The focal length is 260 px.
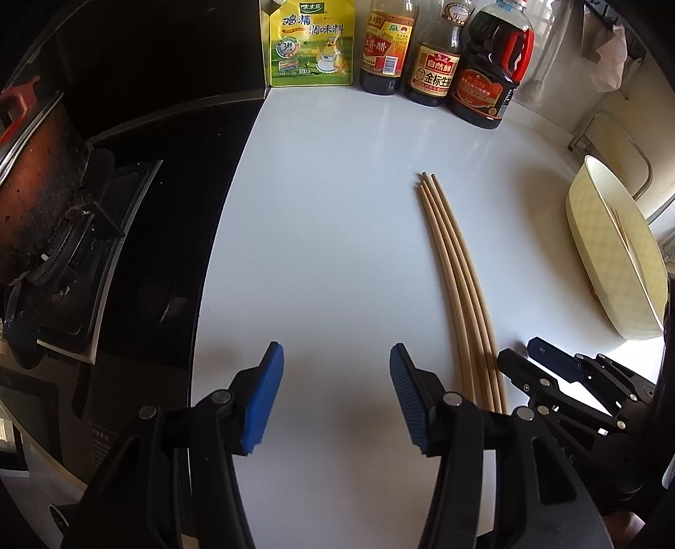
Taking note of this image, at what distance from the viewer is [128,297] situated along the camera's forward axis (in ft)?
0.538

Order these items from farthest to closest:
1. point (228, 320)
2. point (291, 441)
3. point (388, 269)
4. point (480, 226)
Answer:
point (480, 226)
point (388, 269)
point (228, 320)
point (291, 441)

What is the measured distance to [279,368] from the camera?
4.45 inches

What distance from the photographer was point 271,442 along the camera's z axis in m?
0.135

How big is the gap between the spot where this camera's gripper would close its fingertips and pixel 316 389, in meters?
0.040

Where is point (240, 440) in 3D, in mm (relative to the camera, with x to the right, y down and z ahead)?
(-29, 47, 64)

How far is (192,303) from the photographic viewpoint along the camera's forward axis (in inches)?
6.59

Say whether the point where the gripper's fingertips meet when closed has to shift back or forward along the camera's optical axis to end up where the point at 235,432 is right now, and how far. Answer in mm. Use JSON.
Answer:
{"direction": "back", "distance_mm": 65}

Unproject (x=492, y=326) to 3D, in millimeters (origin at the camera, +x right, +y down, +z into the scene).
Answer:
(123, 34, 176)

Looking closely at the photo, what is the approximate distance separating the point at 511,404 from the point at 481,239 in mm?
147

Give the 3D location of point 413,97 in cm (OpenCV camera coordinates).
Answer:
(11.7, -28.2, 30.7)

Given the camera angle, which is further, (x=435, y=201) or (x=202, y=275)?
(x=435, y=201)

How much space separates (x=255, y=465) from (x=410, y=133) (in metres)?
0.358

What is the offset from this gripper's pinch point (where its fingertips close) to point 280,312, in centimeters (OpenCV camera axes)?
(-3.7, -1.5, 4.0)

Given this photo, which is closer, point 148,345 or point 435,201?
point 148,345

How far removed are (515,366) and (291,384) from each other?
149mm

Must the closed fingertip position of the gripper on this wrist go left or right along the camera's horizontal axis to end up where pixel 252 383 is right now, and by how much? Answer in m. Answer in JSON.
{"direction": "left", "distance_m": 0.031}

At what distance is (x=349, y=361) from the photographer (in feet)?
0.525

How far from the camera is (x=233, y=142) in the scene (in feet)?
0.799

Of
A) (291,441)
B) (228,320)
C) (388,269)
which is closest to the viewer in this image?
(291,441)

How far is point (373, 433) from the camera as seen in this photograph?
141 millimetres

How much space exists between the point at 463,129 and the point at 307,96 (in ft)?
0.750

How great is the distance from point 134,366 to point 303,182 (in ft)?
0.693

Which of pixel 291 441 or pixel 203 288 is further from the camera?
pixel 203 288

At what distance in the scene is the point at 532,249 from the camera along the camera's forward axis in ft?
0.698

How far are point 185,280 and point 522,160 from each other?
1.490 feet

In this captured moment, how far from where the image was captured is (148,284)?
170 millimetres
